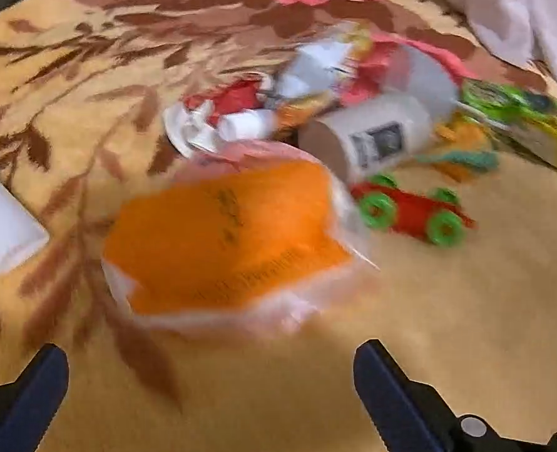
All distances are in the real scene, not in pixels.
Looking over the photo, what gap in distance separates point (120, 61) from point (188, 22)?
0.370ft

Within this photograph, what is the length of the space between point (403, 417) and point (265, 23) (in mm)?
418

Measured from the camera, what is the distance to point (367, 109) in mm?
223

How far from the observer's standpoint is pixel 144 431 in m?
0.118

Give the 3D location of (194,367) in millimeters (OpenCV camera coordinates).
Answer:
(-31, 55, 140)

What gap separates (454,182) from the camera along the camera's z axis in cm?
25.4

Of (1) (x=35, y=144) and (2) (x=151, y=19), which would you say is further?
(2) (x=151, y=19)

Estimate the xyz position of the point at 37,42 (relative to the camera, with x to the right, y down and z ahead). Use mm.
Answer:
(-261, -215, 337)

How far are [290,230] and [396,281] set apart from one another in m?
0.061

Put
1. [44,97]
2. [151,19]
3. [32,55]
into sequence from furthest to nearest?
[151,19], [32,55], [44,97]

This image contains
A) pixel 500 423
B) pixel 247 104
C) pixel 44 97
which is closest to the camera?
pixel 500 423

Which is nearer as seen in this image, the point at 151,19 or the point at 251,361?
the point at 251,361

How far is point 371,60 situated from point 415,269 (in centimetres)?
24.4

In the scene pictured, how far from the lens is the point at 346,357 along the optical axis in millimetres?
146

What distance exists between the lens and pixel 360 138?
0.696ft

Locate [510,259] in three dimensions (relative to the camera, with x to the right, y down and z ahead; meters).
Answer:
(0.134, 0.017, 0.192)

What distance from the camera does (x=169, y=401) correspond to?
12.8cm

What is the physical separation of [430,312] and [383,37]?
13.83 inches

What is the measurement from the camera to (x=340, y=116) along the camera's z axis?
8.52 inches

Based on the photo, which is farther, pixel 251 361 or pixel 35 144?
pixel 35 144

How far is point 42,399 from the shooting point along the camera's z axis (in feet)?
0.254

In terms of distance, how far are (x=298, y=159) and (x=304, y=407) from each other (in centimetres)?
10.9

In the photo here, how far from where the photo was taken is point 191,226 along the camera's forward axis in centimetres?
15.1
